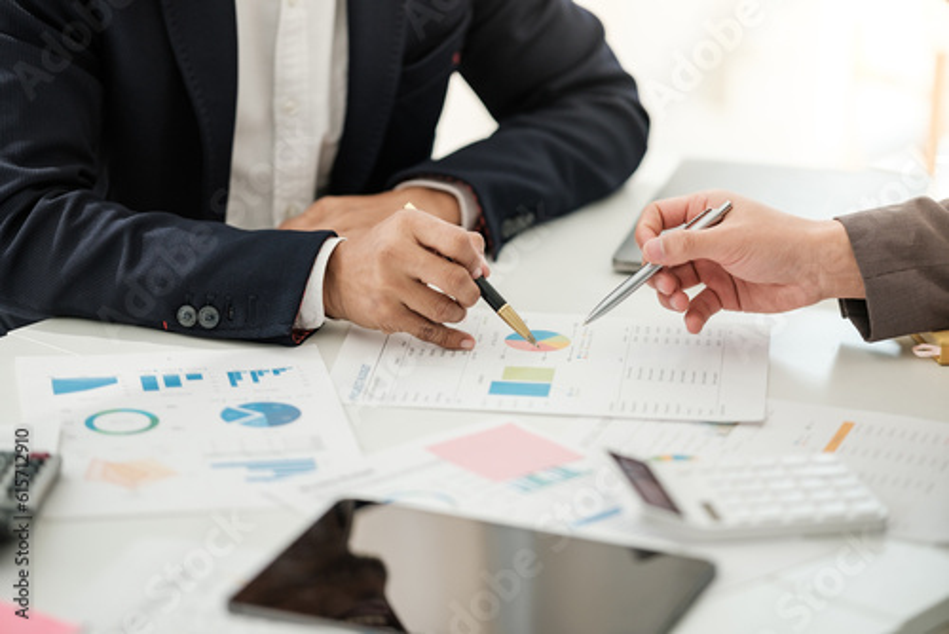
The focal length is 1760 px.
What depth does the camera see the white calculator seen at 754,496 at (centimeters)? about 96.2 cm
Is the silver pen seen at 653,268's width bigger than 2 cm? no
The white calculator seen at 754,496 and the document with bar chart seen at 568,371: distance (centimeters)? about 20.6 cm
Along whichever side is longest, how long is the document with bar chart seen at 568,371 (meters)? about 0.278 m
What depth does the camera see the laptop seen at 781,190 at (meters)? about 1.463 m
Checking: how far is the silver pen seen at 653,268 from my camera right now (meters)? about 1.188 m
